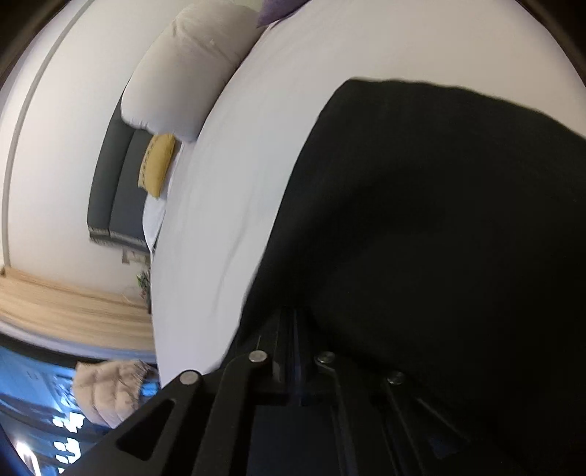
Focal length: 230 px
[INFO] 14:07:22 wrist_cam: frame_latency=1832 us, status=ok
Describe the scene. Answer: A large piece of black fabric lies on a pale surface in the foreground, with dark gripper parts at the bottom edge. Behind it are a white pillow, a small yellow cushion and beige curtains. The whole view is tilted.
How far away from the viewer does the black fabric at pixel (439, 238) sit (mm)? Answer: 89 millimetres
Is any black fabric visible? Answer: Yes, there is black fabric in view.
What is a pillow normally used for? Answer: Resting your head on
Please report the distance between the lens and the spot at pixel (297, 69). Measure in mm. Answer: 203 millimetres
How far off is the yellow cushion at pixel (158, 168) from whoever took this picture (mm)? Answer: 1032 millimetres
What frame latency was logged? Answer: The logged frame latency was 1832 us.
